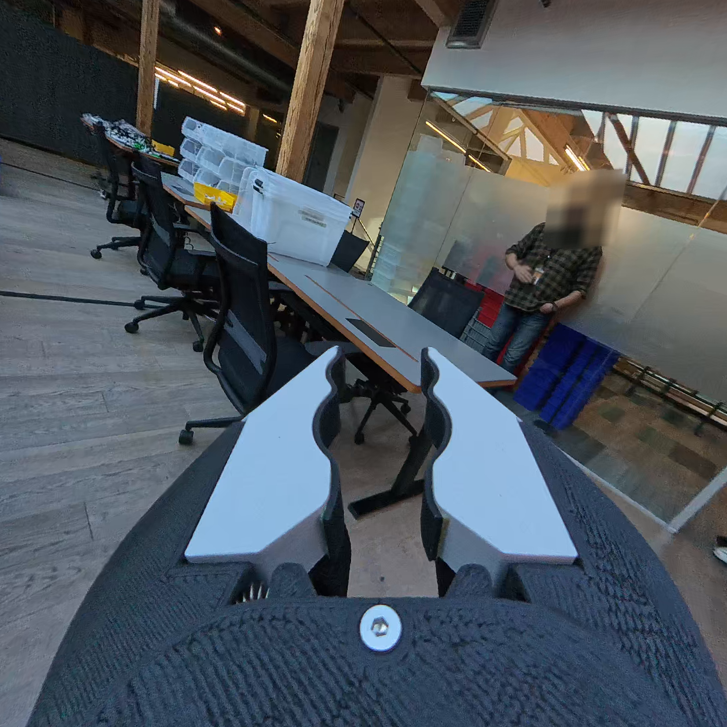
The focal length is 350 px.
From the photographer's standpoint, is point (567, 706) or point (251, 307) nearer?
point (567, 706)

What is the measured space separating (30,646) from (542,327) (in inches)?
122.53

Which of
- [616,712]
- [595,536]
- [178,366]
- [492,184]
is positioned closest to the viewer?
[616,712]

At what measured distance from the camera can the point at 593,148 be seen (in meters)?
2.75

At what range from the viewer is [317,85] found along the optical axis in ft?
10.08

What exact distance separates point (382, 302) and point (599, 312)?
186.3 cm

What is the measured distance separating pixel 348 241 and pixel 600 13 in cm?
245.9

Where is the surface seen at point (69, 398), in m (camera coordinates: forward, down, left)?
(1.667, 0.163, 1.307)

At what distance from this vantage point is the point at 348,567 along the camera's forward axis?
1.32 meters

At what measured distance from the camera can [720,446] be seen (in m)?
3.67

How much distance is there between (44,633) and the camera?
3.005 feet

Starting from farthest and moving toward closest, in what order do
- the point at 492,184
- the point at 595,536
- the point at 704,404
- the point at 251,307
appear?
the point at 492,184 → the point at 704,404 → the point at 251,307 → the point at 595,536

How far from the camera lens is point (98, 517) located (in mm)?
1223

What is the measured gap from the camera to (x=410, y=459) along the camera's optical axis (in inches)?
63.95

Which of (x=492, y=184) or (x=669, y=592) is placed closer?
(x=669, y=592)

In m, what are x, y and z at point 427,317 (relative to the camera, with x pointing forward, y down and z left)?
(2.261, -0.286, -0.423)

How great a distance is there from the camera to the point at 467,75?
11.176 feet

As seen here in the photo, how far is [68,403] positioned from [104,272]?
5.800ft

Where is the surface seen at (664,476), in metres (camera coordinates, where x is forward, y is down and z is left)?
(3.178, 1.096, -2.905)

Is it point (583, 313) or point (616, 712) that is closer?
point (616, 712)

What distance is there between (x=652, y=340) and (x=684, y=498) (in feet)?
5.21

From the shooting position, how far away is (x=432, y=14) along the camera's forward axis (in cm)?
346.7
